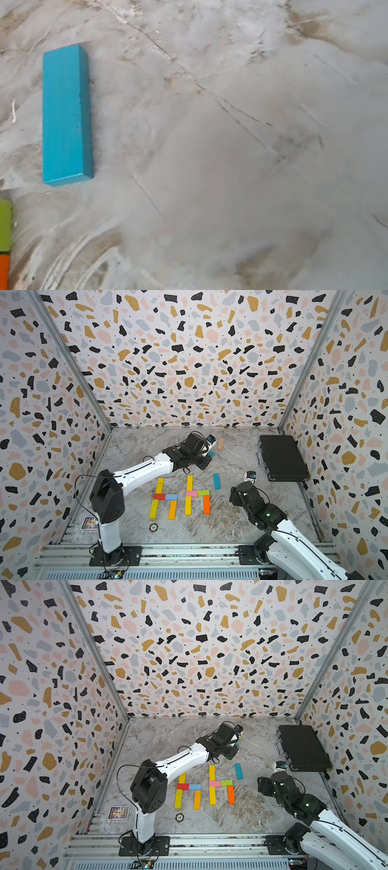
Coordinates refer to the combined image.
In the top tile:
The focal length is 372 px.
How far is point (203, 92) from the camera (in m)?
0.24
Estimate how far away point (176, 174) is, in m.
0.23
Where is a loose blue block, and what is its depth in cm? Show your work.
Location: (66, 114)
Endpoints: (66, 47), (68, 183)
Span in pixels = sqrt((68 - 66)**2 + (183 - 47)**2) = 136 px
Real span ~ 9.1 cm
Distance from the camera = focal length * real span / span in pixels = 372 * 9.1 / 136 = 24.9 cm
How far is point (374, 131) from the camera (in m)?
0.21
